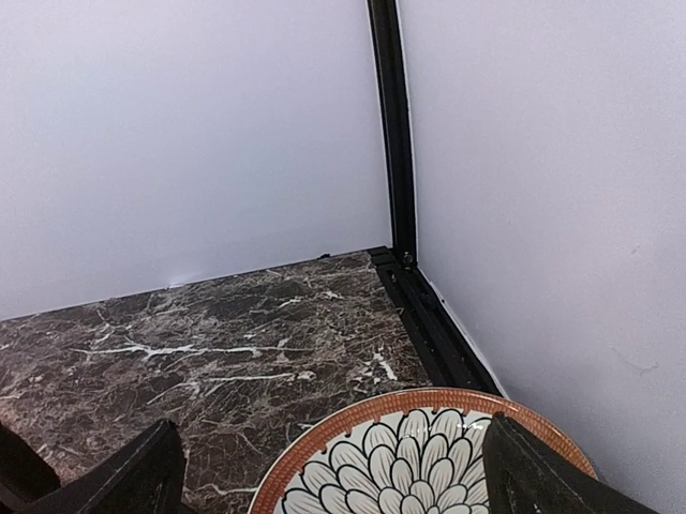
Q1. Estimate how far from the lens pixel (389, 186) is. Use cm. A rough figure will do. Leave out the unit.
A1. 52

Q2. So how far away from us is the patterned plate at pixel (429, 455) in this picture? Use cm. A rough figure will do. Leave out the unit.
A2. 22

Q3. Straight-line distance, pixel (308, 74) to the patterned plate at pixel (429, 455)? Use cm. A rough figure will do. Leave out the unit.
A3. 44

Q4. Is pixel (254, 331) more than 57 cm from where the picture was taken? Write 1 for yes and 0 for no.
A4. 0

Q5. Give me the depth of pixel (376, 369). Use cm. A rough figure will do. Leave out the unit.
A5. 32

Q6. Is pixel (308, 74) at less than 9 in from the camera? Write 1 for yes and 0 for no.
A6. 0

